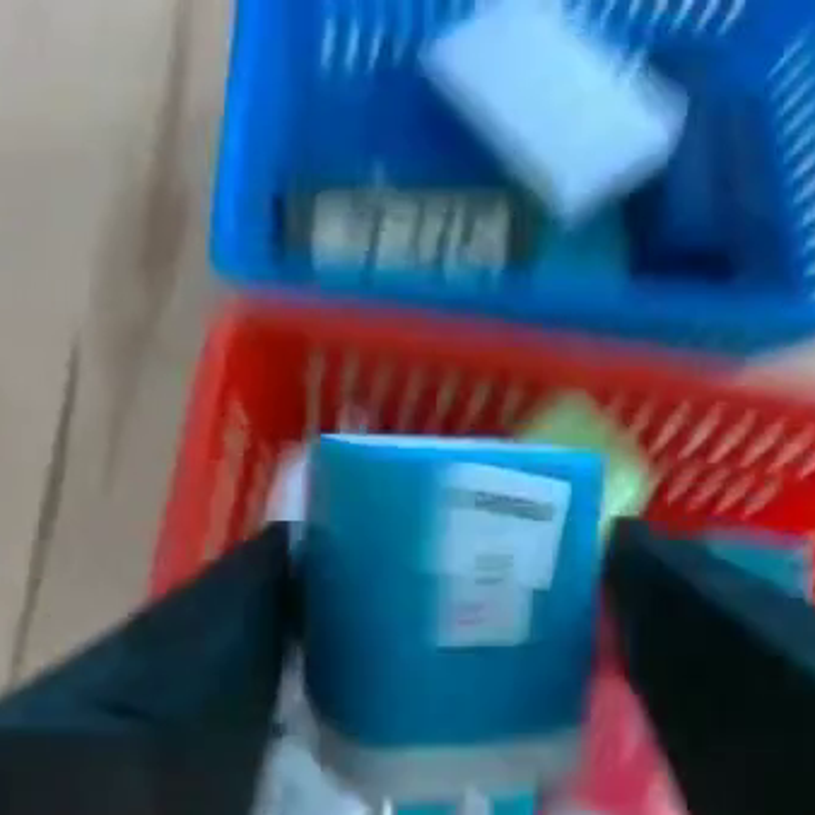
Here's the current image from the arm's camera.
In a list sorted by decreasing x-coordinate, would an object exactly at the image centre come after or before the white flat block at x=555, y=100? -> after
Moving the white flat block at x=555, y=100 and the teal block at x=452, y=572 only sideways so that one eclipses the other as seen from the camera, which does the eclipsing, the white flat block at x=555, y=100 or the teal block at x=452, y=572? -> the teal block
For a grab at the centre of this view, which way would the grab be too far relative to the white flat block at x=555, y=100, left or right? -> left
